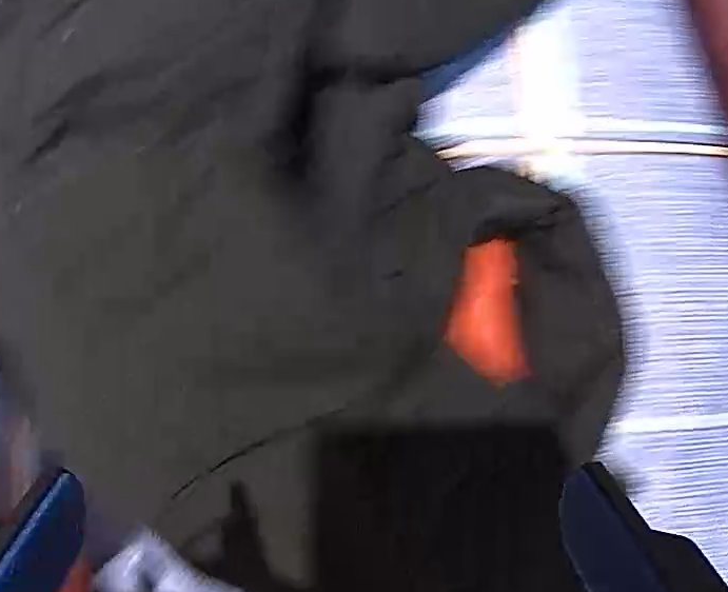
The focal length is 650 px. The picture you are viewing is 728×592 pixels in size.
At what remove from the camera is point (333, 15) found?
1.082ft

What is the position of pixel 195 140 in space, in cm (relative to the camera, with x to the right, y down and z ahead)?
(-8.3, -7.8, 31.1)

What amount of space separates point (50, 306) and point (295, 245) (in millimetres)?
130

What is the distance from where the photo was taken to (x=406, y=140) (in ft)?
1.036

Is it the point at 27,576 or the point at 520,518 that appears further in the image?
the point at 520,518

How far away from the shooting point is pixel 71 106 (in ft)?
1.066

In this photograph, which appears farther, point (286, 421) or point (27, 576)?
point (286, 421)

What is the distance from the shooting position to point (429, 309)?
29.7 centimetres

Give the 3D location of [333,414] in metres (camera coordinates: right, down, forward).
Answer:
(-0.013, 0.053, 0.289)

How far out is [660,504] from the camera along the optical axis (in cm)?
31.4

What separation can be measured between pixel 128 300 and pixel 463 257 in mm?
159

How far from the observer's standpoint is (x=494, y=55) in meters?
0.348

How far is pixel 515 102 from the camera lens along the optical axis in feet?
1.127

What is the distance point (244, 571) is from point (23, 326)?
0.168m

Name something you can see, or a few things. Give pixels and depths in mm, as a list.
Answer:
- jacket [165, 112]: 321 mm

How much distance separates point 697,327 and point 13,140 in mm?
396

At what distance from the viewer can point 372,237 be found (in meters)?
0.307
